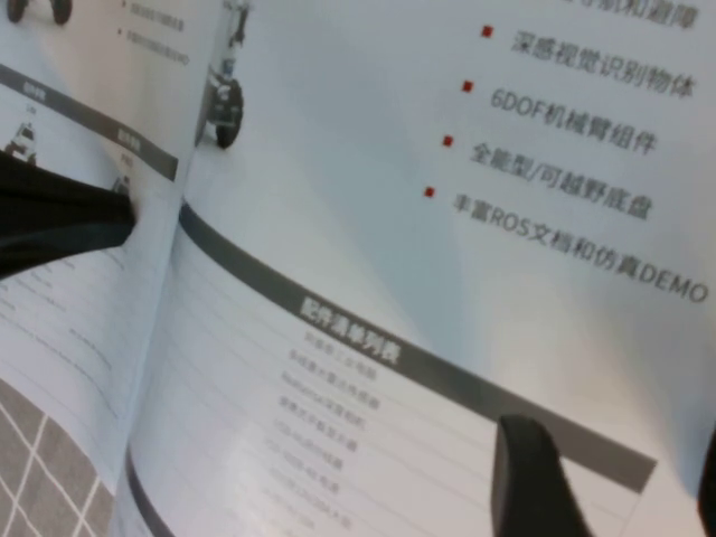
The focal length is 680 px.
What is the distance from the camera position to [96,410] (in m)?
0.32

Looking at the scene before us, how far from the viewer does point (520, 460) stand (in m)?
0.10

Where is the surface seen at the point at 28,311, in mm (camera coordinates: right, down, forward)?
(-166, 14, 347)

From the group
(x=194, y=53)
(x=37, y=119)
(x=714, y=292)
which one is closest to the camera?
(x=714, y=292)

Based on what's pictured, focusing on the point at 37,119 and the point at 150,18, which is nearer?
the point at 150,18

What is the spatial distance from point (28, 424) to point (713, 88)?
358 mm

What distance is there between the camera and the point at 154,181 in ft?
0.91

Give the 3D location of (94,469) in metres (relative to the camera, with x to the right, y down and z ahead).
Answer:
(-0.127, 0.091, 0.333)

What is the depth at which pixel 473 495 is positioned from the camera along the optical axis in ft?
0.50

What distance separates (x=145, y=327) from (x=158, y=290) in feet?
0.06

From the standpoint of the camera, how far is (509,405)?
14.6 centimetres

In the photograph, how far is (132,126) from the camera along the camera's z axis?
0.933ft

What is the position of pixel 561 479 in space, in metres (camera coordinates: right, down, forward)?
(0.027, 0.026, 0.090)

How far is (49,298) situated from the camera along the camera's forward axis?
33.4 cm

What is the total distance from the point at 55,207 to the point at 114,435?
0.11m

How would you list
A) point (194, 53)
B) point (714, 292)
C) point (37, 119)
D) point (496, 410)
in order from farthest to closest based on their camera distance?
point (37, 119)
point (194, 53)
point (496, 410)
point (714, 292)

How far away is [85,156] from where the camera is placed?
30.8cm

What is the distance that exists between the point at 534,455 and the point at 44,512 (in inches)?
13.59

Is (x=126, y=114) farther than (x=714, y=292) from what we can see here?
Yes

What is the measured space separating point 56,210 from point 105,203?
2.1cm

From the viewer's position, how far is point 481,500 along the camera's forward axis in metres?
0.15

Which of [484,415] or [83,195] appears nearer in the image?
[484,415]

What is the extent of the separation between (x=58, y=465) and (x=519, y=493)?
326 millimetres
